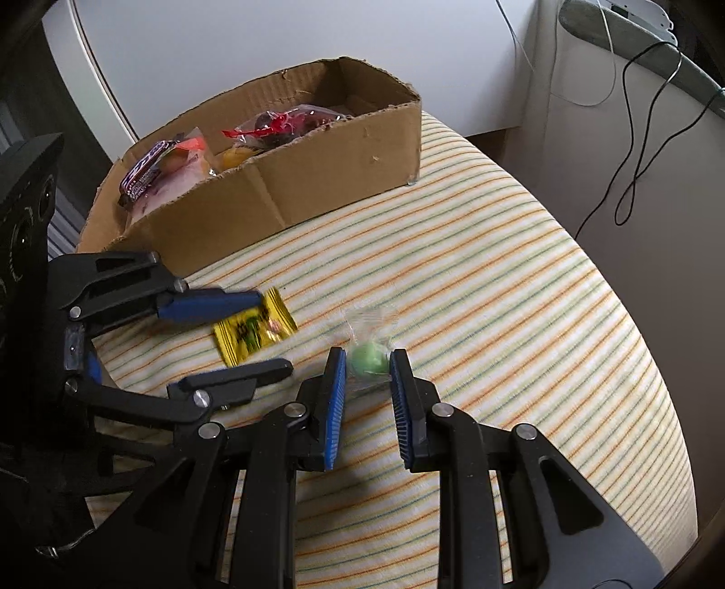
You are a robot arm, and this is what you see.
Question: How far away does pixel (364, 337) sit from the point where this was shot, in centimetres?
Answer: approx. 13.5 centimetres

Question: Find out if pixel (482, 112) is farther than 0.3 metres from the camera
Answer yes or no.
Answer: yes

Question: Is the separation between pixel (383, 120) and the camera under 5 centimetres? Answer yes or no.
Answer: no

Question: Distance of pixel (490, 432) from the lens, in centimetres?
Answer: approx. 7.0 centimetres

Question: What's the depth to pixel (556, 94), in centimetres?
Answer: approx. 31.1 centimetres

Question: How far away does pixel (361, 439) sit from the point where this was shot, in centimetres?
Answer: approx. 11.2 centimetres

